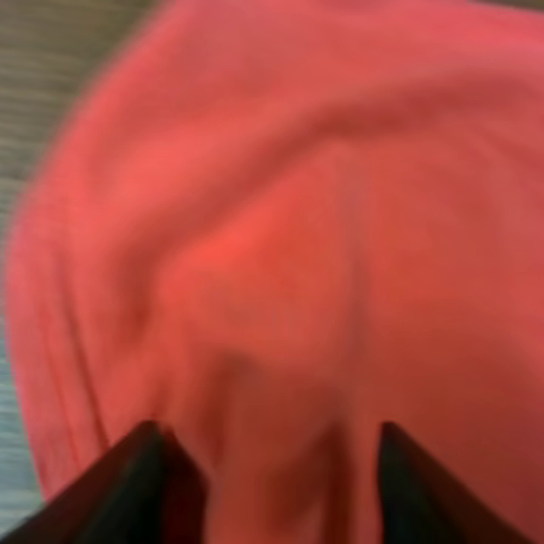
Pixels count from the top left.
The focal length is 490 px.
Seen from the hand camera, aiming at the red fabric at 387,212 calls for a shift up.
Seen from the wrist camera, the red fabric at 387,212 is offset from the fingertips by 3 centimetres to the right.
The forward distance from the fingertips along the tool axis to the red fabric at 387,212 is 5 centimetres.
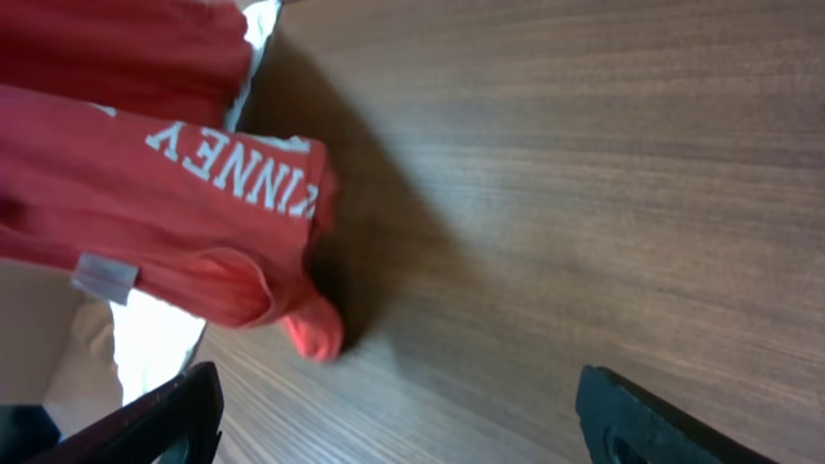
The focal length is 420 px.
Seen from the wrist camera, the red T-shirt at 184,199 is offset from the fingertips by 17 centimetres to the left.
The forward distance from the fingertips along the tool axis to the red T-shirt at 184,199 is 22 centimetres.
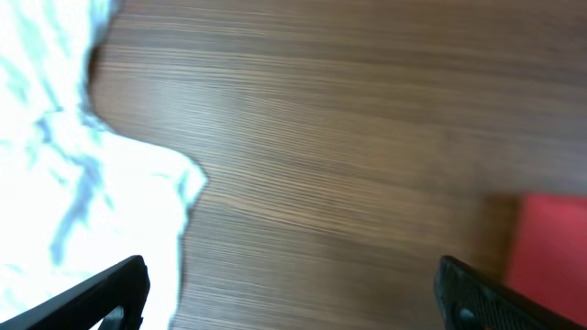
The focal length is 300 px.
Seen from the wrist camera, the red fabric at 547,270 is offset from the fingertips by 19 centimetres to the right.
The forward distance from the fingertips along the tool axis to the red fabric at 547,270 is 10 centimetres.
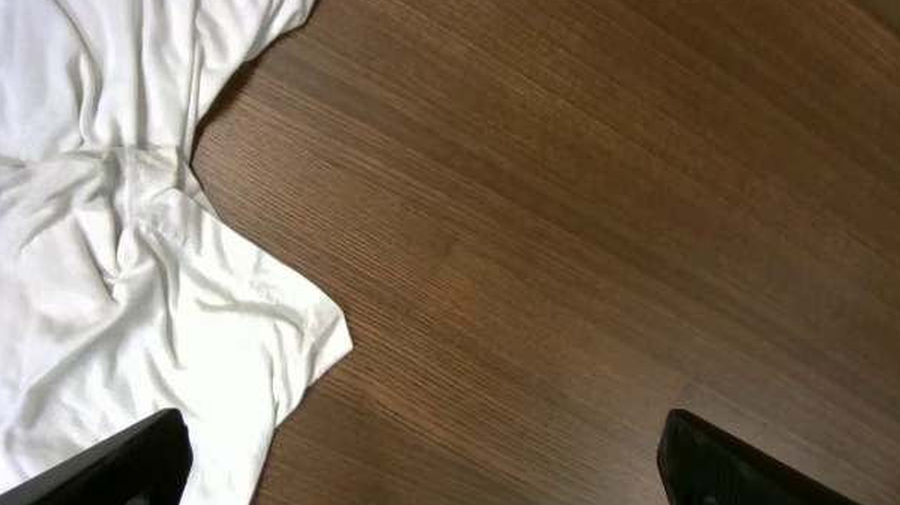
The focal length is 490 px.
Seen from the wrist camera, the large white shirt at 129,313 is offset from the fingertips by 13 centimetres to the left.
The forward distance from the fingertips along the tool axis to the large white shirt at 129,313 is 11 centimetres.
